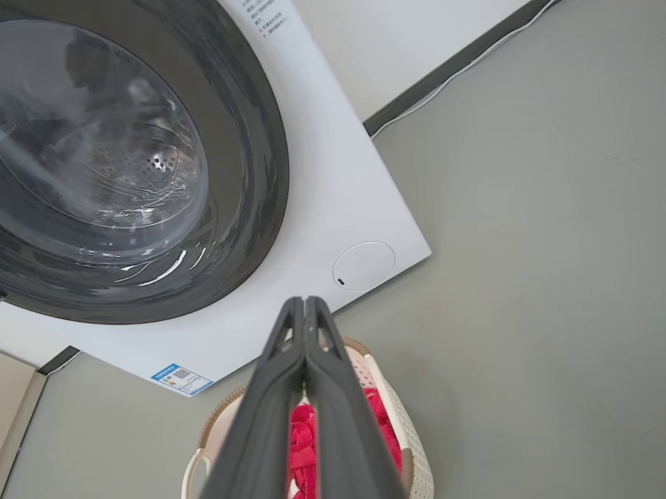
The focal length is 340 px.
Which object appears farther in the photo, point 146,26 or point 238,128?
point 238,128

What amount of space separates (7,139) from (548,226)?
72.1 cm

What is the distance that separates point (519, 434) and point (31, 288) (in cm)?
65.7

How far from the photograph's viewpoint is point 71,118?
1.226ft

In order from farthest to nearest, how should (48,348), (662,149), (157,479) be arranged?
(48,348) > (157,479) > (662,149)

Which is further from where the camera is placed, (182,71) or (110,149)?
(110,149)

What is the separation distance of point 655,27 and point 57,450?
5.923ft

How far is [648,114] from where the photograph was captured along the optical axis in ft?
1.856

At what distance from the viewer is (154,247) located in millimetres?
466

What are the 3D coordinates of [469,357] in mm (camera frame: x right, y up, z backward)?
(184, -148, -472)

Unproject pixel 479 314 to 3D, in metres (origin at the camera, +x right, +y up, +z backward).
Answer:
(0.209, -0.095, -0.505)

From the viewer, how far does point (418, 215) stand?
71.1 cm

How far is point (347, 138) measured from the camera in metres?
0.452

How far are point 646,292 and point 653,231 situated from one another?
0.092m

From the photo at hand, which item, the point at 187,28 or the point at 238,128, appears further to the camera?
the point at 238,128

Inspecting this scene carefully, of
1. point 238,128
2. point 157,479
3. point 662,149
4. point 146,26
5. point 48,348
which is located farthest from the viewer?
point 48,348

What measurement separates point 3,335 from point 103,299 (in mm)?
1142

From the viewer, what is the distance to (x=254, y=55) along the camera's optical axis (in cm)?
34.8

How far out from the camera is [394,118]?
1013 millimetres

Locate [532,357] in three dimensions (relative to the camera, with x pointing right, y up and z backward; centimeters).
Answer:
(24.3, -13.3, -43.0)

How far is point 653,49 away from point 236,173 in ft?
2.508

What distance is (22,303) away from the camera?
446 millimetres

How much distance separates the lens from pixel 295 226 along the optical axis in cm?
50.7
